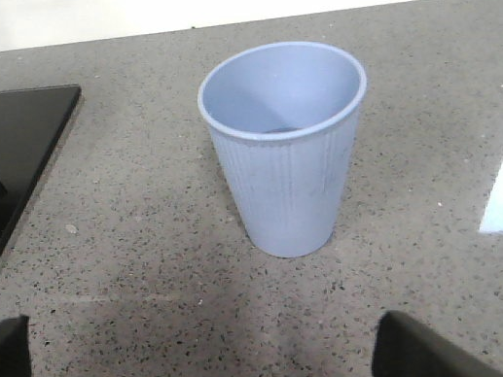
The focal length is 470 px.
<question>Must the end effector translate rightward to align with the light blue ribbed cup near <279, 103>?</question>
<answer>yes</answer>
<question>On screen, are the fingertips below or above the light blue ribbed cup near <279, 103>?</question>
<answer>The fingertips appear below the light blue ribbed cup near <279, 103> in the image.</answer>
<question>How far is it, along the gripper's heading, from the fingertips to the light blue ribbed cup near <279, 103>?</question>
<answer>0.186 meters along the approach axis.</answer>
